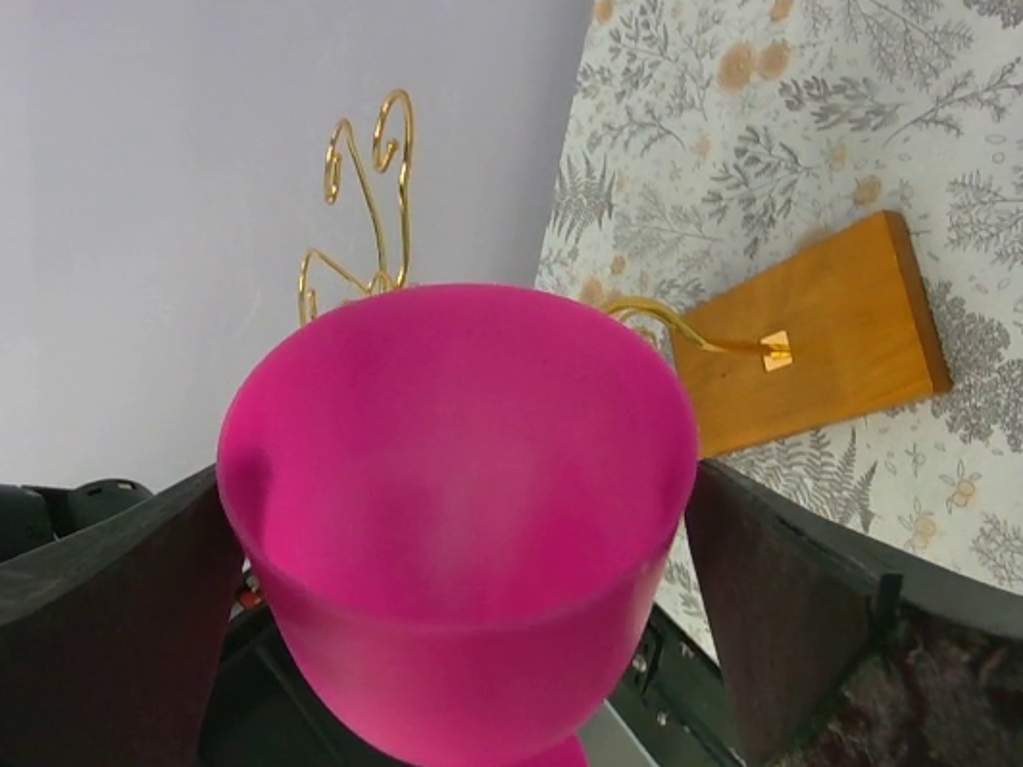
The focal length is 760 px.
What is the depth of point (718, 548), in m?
0.12
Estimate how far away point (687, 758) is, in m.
0.64
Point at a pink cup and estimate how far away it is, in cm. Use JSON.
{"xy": [458, 464], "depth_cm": 16.9}
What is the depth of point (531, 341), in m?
0.16
